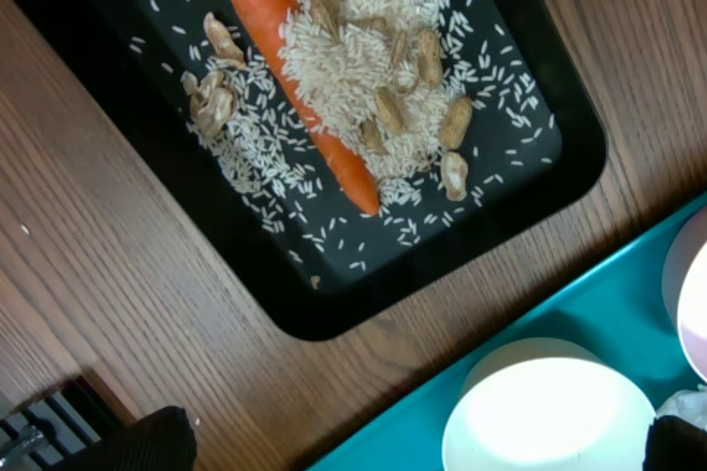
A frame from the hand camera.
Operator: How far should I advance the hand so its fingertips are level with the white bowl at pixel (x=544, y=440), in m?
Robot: 0.156 m
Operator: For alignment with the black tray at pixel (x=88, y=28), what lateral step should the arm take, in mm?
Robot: Left by 161 mm
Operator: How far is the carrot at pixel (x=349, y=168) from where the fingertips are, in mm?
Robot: 171 mm
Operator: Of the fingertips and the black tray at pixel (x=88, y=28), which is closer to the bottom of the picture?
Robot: The fingertips
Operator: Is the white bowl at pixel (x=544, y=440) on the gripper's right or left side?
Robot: Right
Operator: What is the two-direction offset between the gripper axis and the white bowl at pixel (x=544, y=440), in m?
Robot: Right by 0.080 m, then down by 0.165 m
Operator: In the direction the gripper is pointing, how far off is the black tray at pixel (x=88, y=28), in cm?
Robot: 18.5 cm
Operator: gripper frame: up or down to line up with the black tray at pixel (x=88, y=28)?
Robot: Up
